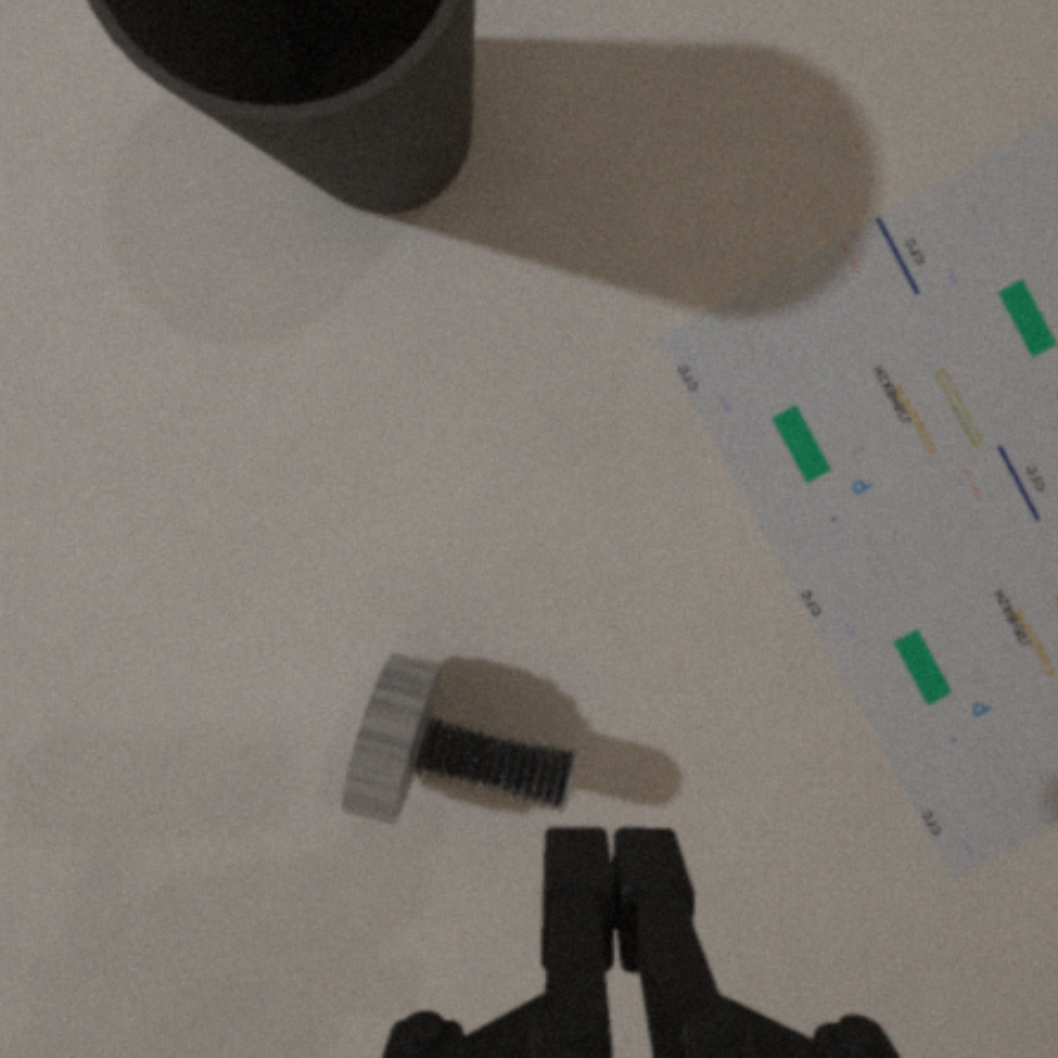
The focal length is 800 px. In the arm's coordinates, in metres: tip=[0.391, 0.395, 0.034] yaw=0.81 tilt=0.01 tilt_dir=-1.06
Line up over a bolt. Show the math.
Bolt: pixel (440, 748)
Spot straight below the gripper: (585, 664)
Offset right in the picture ≈ -0.044 m
Offset up in the picture ≈ -0.019 m
Picture right, in the arm's axes = (cos(yaw), sin(yaw)) = (cos(0.81), sin(0.81)) = (0.689, 0.724)
Picture up, in the arm's axes = (-sin(yaw), cos(yaw)) = (-0.724, 0.689)
Move = offset right × picture right + offset up × picture up = -0.044 × (0.689, 0.724) + (-0.019) × (-0.724, 0.689) = (-0.017, -0.045) m
Goal = tip + move = (0.391, 0.395) + (-0.017, -0.045) = (0.374, 0.350) m
Length of the move = √((-0.017)² + (-0.045)²) = 0.048 m
Lined up before moving (within 0.02 m)? 0.048 ≥ 0.02, so no
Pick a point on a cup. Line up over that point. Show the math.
Cup: pixel (304, 39)
Spot straight below the gripper: (585, 664)
Offset right in the picture ≈ -0.091 m
Offset up in the picture ≈ 0.195 m
Picture right, in the arm's axes = (cos(yaw), sin(yaw)) = (cos(0.81), sin(0.81)) = (0.689, 0.724)
Picture up, in the arm's axes = (-sin(yaw), cos(yaw)) = (-0.724, 0.689)
Move = offset right × picture right + offset up × picture up = -0.091 × (0.689, 0.724) + 0.195 × (-0.724, 0.689) = (-0.204, 0.068) m
Goal = tip + move = (0.391, 0.395) + (-0.204, 0.068) = (0.187, 0.463) m
Length of the move = √((-0.204)² + 0.068²) = 0.215 m
Lined up before moving (within 0.02 m)? 0.215 ≥ 0.02, so no
